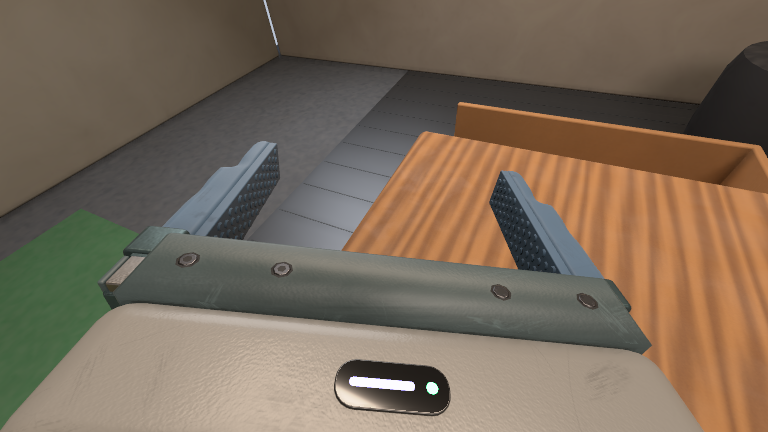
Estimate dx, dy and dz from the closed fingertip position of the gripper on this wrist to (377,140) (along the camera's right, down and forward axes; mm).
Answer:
(-42, -443, 1785)

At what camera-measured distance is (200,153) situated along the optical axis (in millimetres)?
1981

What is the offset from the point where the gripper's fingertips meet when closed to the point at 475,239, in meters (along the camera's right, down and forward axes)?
(0.108, 0.050, 0.219)

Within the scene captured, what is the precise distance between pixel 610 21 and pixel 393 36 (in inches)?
57.06

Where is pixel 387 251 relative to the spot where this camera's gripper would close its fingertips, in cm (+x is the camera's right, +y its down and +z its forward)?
(0.2, 6.4, 21.4)

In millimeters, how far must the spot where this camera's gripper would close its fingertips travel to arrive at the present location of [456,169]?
335

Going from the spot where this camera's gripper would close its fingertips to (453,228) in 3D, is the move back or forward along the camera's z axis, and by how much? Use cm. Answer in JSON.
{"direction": "forward", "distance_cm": 23.3}

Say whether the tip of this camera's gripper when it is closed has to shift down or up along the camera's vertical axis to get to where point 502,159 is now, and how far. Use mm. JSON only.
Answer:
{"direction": "up", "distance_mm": 65}

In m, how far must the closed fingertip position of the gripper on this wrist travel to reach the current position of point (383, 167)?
1.61

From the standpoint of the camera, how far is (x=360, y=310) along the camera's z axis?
0.07 meters

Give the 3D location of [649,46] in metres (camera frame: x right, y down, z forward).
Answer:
(1.605, -1.024, 1.911)

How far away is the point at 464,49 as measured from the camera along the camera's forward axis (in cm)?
236.0

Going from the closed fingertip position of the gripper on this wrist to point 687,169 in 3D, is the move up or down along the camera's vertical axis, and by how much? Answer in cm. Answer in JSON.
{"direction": "up", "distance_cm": 16.3}

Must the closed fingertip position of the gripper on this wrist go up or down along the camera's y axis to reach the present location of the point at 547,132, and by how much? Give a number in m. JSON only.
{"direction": "up", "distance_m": 0.346}

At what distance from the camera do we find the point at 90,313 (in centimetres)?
122.8

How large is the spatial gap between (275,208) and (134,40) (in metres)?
1.53

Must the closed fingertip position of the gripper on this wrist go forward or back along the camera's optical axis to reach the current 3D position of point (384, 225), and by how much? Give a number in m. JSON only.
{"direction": "forward", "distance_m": 0.244}

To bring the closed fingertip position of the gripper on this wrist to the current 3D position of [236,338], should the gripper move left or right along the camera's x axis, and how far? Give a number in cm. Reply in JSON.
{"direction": "left", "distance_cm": 2.8}

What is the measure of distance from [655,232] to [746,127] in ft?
5.07

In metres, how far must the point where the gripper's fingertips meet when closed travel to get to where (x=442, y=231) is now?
0.24
